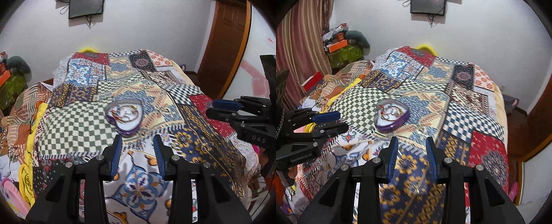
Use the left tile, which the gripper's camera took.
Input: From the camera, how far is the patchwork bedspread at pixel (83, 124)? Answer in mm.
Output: 255
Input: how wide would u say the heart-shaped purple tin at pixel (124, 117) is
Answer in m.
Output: 0.090
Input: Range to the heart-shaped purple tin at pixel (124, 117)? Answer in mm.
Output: 257
